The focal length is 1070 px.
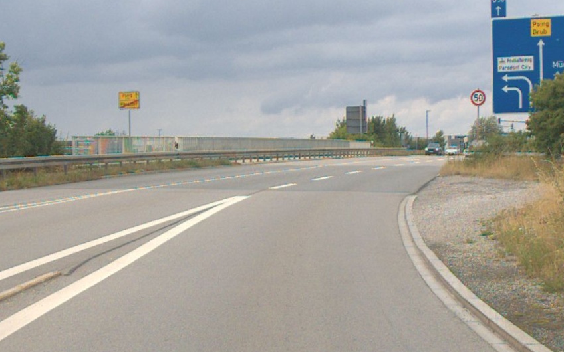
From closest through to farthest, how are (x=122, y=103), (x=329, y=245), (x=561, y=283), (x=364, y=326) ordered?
(x=364, y=326) < (x=561, y=283) < (x=329, y=245) < (x=122, y=103)

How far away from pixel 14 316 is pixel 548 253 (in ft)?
20.1

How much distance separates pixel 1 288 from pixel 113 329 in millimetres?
2989

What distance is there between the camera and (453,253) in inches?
571

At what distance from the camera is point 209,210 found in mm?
23147

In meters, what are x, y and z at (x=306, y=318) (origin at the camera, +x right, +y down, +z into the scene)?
(0.22, 1.22, 9.68)

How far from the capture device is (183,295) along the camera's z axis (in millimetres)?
11105

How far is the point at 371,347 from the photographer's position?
845 centimetres

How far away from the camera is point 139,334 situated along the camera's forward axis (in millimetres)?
8857

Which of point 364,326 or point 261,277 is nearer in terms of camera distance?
point 364,326

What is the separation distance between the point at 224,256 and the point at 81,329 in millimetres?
5862

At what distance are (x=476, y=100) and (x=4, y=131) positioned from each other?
17.8 metres

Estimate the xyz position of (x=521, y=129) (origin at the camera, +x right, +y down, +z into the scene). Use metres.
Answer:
(8.41, -1.58, 37.93)

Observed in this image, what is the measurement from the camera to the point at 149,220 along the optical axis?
20540mm

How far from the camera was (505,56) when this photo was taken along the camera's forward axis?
134 ft

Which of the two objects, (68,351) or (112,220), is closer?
(68,351)

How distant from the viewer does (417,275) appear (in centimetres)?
1290

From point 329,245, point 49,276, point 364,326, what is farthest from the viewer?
point 329,245

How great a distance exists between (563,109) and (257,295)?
22453 mm

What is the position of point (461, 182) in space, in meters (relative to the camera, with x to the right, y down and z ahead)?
(5.30, 0.19, 31.72)

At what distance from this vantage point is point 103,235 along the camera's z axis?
1796 centimetres

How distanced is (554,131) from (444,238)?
16350 mm

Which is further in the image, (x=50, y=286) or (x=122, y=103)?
(x=122, y=103)
